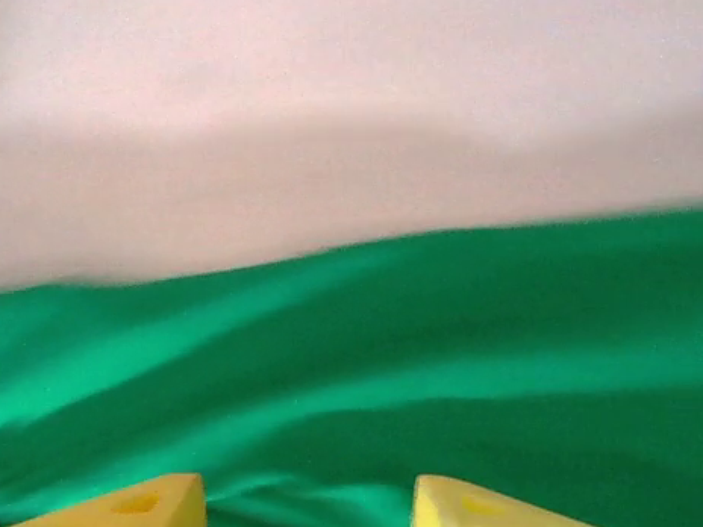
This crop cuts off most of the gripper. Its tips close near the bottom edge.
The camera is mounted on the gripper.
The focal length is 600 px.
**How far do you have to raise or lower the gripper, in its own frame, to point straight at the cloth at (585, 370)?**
22 mm down

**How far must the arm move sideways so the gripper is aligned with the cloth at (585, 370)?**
77 mm to the right

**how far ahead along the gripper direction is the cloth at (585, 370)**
roughly 69 mm

